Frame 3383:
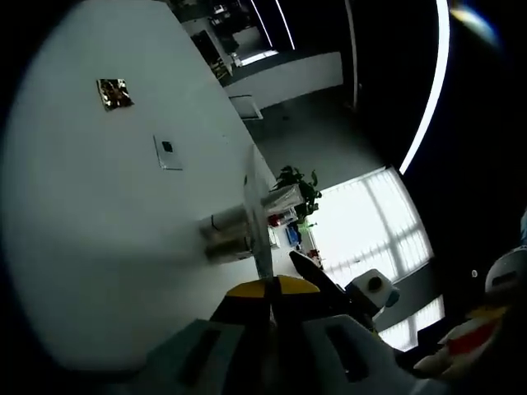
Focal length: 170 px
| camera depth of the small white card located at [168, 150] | 0.27 m |
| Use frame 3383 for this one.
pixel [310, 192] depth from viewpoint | 1.09 m |
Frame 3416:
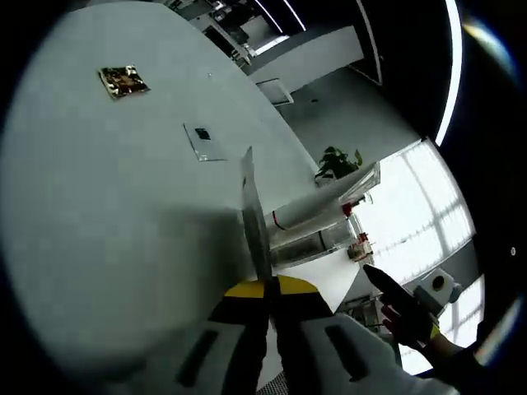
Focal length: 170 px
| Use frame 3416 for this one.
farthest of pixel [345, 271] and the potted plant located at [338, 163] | the potted plant located at [338, 163] |
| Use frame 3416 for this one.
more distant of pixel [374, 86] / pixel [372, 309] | pixel [374, 86] |
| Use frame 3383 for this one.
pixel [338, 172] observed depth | 2.69 m |
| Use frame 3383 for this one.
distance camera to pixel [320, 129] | 3.10 m |
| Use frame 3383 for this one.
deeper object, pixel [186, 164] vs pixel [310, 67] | pixel [310, 67] |
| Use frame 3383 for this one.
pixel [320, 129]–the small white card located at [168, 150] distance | 3.31 m |
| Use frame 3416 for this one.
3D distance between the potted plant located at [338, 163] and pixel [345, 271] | 0.61 m |
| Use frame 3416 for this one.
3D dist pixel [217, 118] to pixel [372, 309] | 2.51 m |
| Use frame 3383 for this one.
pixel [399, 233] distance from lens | 2.04 m |
